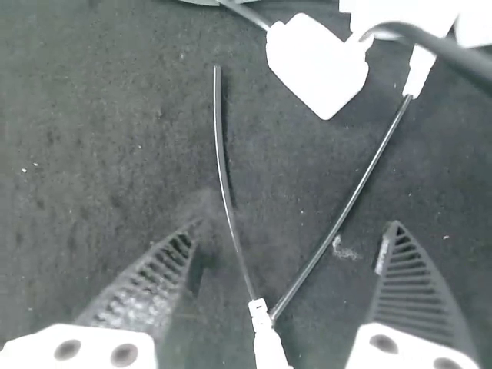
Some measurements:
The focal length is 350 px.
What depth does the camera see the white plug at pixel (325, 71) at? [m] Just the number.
0.182

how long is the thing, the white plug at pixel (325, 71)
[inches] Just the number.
2.3

